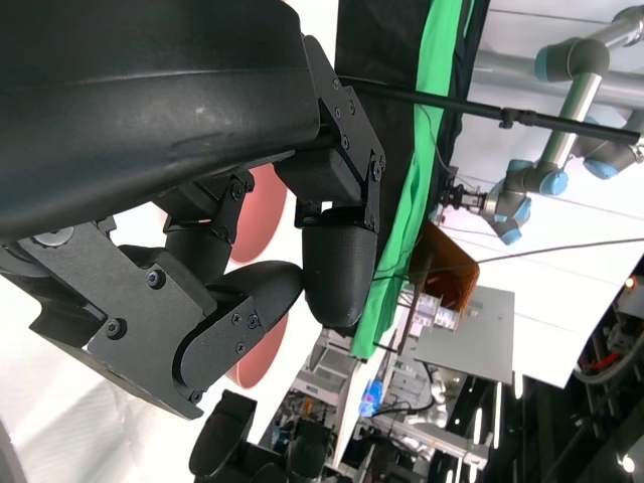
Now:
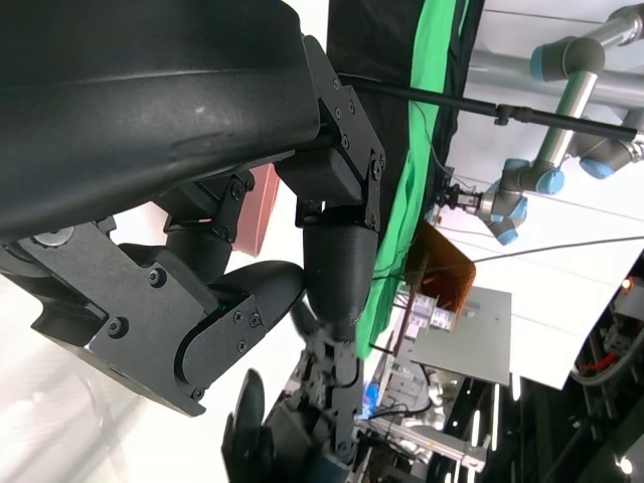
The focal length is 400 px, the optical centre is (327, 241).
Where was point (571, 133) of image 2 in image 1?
[574, 136]
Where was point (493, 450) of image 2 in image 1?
[495, 448]
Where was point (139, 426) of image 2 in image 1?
[156, 423]
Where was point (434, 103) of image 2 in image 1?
[439, 106]
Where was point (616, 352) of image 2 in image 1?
[619, 351]
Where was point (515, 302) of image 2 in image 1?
[518, 301]
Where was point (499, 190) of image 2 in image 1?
[503, 191]
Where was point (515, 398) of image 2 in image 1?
[518, 397]
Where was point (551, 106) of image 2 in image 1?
[556, 106]
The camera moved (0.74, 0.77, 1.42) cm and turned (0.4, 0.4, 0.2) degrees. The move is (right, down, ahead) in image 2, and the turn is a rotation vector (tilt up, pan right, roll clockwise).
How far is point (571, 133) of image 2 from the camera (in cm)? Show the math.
Match in image 1: (574, 136)
Lens distortion: small
Corrected for the turn = (574, 136) rotated by (-0.4, -0.4, -0.2) degrees = (569, 139)
Disparity in y = 139 - 133 = 6 px, too small to triangulate
Depth by eye ≈ 114.1 cm
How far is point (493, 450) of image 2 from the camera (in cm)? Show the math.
Match in image 1: (495, 448)
Lens distortion: small
Corrected for the turn = (495, 448) rotated by (-0.4, -0.4, -0.2) degrees = (493, 450)
Disparity in x = 493 - 493 = 0 px, too small to triangulate
Depth by eye ≈ 494.0 cm
